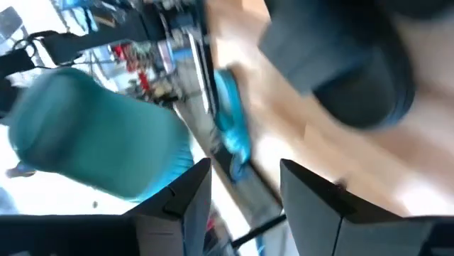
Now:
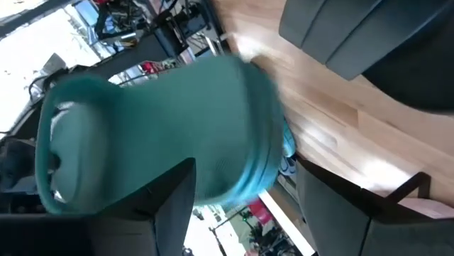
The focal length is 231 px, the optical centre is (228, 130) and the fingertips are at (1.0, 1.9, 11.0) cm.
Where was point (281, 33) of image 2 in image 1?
[261, 48]
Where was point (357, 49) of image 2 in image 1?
[310, 71]
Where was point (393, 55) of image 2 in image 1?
[337, 83]
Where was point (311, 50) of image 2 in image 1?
[280, 66]
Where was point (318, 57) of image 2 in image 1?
[283, 72]
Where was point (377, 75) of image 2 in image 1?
[325, 96]
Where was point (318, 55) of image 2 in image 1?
[283, 70]
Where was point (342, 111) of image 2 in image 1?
[294, 123]
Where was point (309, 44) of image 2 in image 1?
[279, 61]
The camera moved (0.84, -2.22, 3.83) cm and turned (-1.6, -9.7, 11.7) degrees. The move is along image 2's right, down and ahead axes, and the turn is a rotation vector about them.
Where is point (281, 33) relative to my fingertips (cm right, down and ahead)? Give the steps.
In image 1: (261, 48)
Lens distortion: small
Without the rotation = (261, 48) rotated by (1.6, 9.7, -11.7) degrees = (283, 28)
Disparity in y = 28 − 33 = -5 px, too small to triangulate
Estimated depth ≈ 19.6 cm
Right of the camera = (x − centre x) × depth / focal length = (281 − 228) × 19.6 / 231 = 4.5 cm
Down from the camera = (y − centre y) × depth / focal length = (33 − 130) × 19.6 / 231 = -8.2 cm
From the fingertips = (right, down, depth) − fingertips = (4.5, -8.2, 19.6) − (1.0, 1.9, 11.0) = (3.5, -10.1, 8.6) cm
Would closing now pinch that exact spot? no
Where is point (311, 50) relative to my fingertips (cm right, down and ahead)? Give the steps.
In image 1: (280, 66)
Lens distortion: small
Without the rotation = (280, 66) rotated by (1.6, 9.7, -11.7) degrees = (308, 42)
Disparity in y = 42 − 50 = -8 px, too small to triangulate
Estimated depth ≈ 18.6 cm
Right of the camera = (x − centre x) × depth / focal length = (311 − 228) × 18.6 / 231 = 6.7 cm
Down from the camera = (y − centre y) × depth / focal length = (50 − 130) × 18.6 / 231 = -6.4 cm
From the fingertips = (right, down, depth) − fingertips = (6.7, -6.4, 18.6) − (1.0, 1.9, 11.0) = (5.7, -8.3, 7.6) cm
Would closing now pinch that exact spot? no
